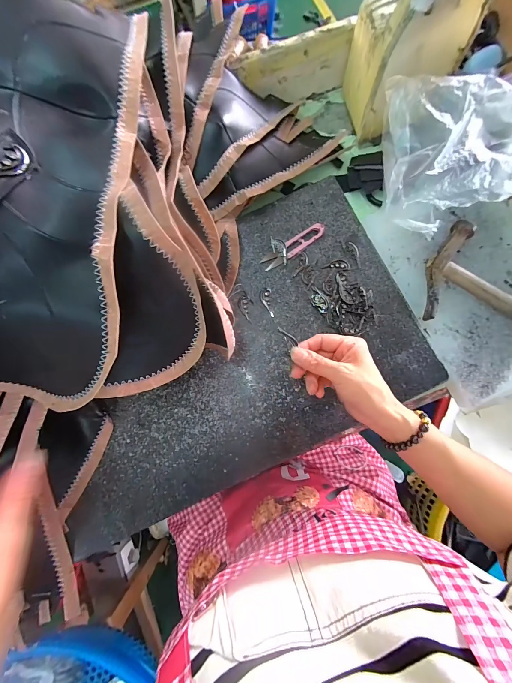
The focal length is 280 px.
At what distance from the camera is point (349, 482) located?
0.424m

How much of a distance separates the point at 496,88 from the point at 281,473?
1.849ft

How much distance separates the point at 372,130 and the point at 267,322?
1.073ft

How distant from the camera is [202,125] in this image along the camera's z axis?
35.7 cm

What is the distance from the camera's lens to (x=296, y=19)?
137.9 centimetres

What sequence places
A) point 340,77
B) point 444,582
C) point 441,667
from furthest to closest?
1. point 340,77
2. point 444,582
3. point 441,667

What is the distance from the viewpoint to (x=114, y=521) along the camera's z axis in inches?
14.09

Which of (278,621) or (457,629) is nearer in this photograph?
(457,629)

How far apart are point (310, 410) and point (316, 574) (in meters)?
0.182

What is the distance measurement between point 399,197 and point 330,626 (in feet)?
1.346

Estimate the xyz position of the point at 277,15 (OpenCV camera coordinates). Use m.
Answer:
(0.110, -1.642, 1.390)

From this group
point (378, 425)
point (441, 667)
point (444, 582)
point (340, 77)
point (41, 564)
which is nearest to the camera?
point (441, 667)

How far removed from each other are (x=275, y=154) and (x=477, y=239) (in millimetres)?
314

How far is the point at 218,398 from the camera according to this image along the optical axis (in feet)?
1.233

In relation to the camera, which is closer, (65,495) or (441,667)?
(441,667)

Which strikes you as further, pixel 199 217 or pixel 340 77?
pixel 340 77

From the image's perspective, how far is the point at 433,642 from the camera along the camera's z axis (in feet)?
0.511

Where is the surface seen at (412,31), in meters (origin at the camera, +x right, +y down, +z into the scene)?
(0.185, -0.365, 0.326)

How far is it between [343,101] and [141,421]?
59.2 cm

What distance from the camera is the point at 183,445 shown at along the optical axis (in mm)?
367

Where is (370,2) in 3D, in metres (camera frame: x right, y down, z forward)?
(0.148, -0.438, 0.356)

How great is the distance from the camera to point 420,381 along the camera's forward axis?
367 millimetres

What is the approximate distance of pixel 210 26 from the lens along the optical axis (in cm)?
37.7
